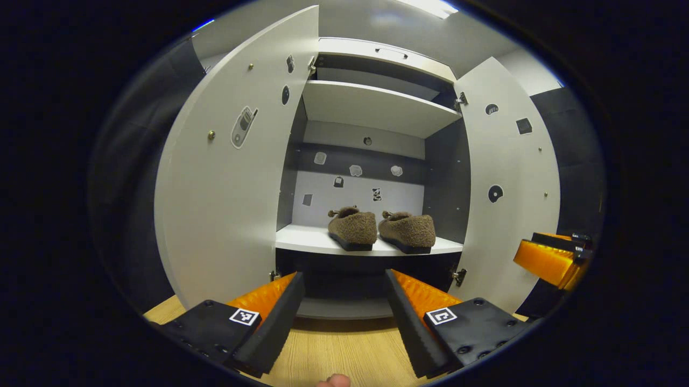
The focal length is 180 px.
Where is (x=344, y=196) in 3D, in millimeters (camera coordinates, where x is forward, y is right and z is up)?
(615, 5, 1)

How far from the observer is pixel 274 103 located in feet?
0.678

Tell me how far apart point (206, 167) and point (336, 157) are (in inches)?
20.88

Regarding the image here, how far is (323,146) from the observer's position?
1.968 feet

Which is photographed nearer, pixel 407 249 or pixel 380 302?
pixel 407 249

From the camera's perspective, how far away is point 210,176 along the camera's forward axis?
0.107 meters

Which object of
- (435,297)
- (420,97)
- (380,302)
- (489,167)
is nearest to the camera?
(435,297)

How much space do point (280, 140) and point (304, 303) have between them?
426mm

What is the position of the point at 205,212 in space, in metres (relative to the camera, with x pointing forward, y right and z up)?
(0.105, -0.109, -0.014)

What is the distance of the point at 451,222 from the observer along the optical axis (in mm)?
443

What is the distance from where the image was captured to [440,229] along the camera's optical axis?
498 mm

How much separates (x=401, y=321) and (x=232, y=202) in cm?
18.5

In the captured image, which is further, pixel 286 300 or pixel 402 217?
pixel 402 217

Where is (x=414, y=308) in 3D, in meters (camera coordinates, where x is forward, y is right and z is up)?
(0.078, 0.044, -0.078)

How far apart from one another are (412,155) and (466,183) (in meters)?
0.298

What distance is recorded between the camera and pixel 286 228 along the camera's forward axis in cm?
48.0

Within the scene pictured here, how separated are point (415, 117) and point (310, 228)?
21.65 inches

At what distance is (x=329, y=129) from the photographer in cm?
60.1

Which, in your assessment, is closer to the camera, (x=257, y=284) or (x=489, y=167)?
(x=257, y=284)

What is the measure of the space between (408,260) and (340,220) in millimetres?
414

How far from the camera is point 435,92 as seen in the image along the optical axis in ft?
1.566

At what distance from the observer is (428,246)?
0.285m

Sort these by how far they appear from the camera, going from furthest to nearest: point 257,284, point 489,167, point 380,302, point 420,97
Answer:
point 420,97
point 380,302
point 489,167
point 257,284
